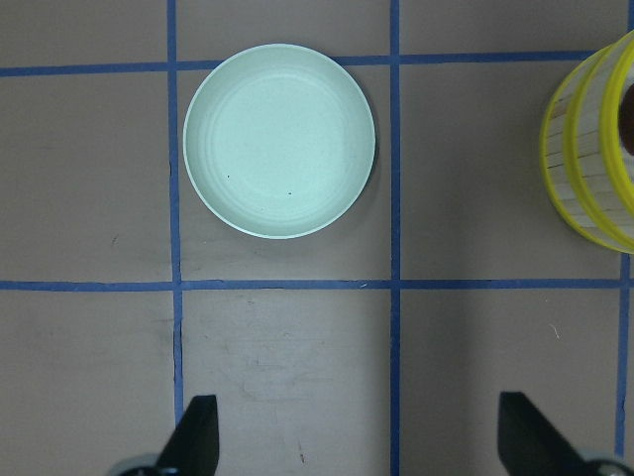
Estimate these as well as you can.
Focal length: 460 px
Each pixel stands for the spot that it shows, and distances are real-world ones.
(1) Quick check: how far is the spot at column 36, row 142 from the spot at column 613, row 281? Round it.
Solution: 0.65 m.
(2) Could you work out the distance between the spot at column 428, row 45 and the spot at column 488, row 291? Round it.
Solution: 0.27 m.
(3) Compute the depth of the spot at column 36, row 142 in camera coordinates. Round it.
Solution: 0.51 m.
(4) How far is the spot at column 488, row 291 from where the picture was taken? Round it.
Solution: 0.49 m.
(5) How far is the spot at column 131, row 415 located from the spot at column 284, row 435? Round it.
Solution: 0.18 m.
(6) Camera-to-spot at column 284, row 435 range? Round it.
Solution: 0.51 m.
